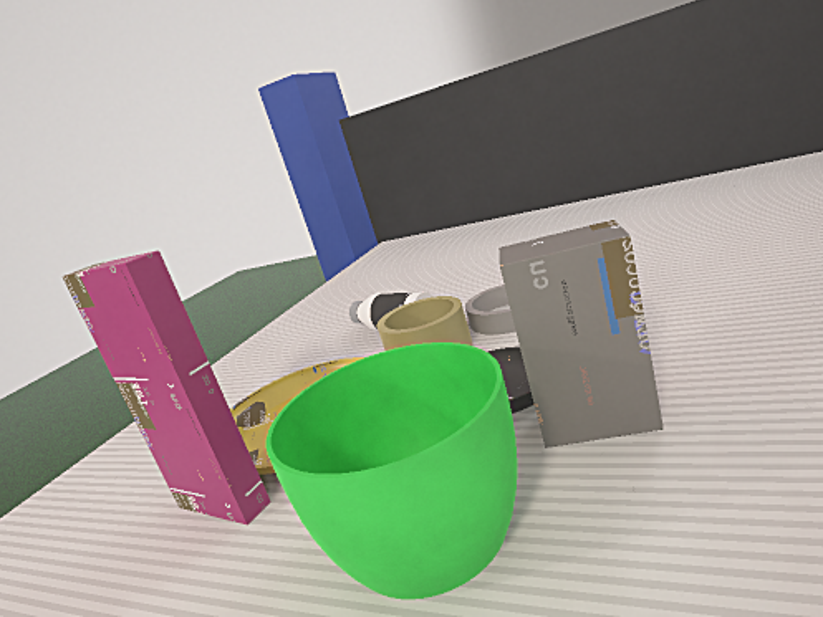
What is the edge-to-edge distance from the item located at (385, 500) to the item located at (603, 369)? About 3.2 cm.
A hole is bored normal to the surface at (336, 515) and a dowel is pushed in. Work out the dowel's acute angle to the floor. About 2°.
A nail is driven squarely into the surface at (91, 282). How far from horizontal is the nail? About 0°.
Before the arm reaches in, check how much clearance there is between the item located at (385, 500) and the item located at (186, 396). About 7.1 cm.
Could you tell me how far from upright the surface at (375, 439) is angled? About 12°.
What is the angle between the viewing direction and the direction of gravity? About 72°.
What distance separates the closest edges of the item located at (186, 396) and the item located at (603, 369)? About 20.8 cm.
